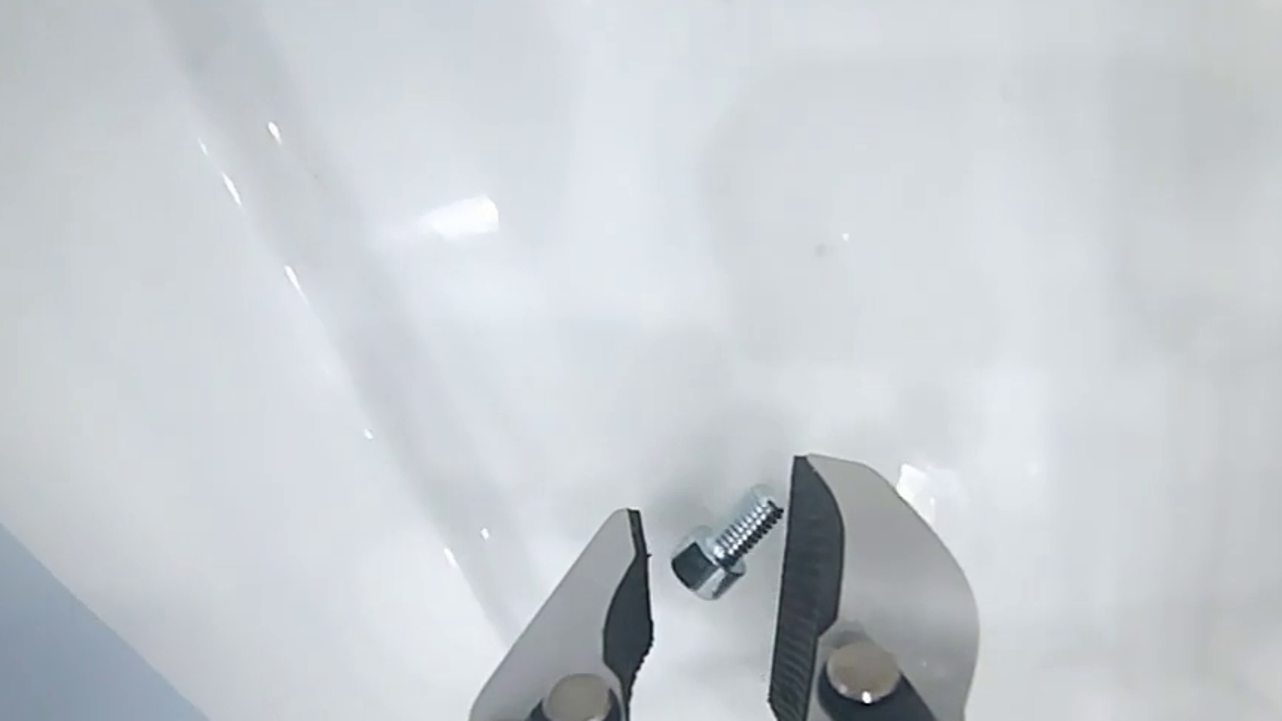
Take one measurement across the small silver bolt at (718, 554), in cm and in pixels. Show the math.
True size ~ 2.5 cm
Edge pixels: (685, 586), (775, 502)
Apparent size = sqrt((775 - 685)**2 + (586 - 502)**2) = 123 px
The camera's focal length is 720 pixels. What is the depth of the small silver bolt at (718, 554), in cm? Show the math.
Distance = focal length * true size / apparent size = 720 * 2.5 / 123 = 14.6 cm
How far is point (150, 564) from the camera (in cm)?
16.5
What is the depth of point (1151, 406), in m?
0.12
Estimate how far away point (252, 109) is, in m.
0.11
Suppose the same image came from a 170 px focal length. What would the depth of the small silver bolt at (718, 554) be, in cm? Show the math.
Distance = focal length * true size / apparent size = 170 * 2.5 / 123 = 3.5 cm
